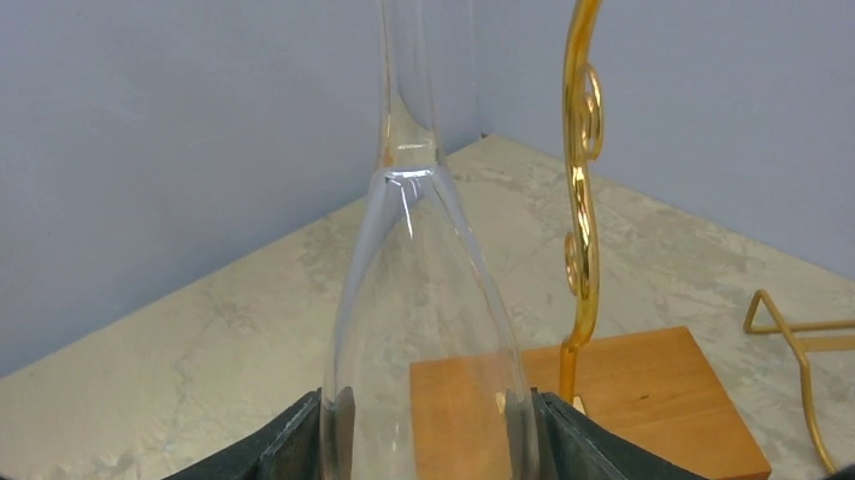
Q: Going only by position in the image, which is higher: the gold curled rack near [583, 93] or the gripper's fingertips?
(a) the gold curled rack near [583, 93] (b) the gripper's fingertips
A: (a) the gold curled rack near [583, 93]
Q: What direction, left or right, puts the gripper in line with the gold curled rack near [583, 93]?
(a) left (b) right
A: (b) right
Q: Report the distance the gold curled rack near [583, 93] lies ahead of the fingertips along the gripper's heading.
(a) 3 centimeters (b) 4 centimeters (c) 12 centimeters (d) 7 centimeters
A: (c) 12 centimeters
